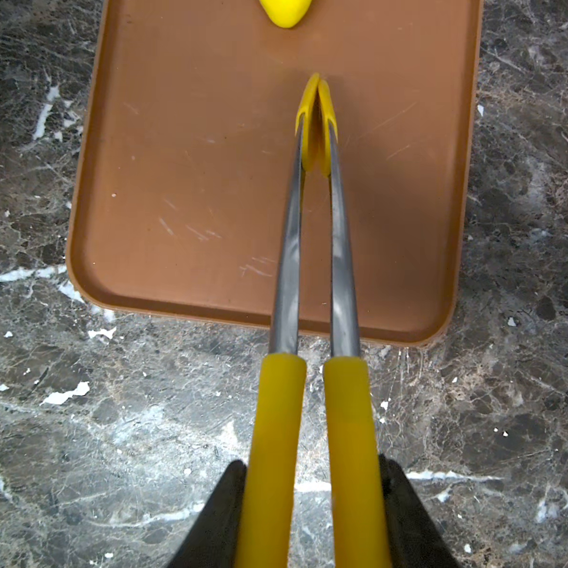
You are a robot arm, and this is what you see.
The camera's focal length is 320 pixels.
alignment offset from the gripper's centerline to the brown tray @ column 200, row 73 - left by 0.08 metres / up by 0.11 metres
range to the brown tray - 0.23 metres
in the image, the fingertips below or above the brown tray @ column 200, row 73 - below
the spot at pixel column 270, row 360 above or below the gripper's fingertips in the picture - above
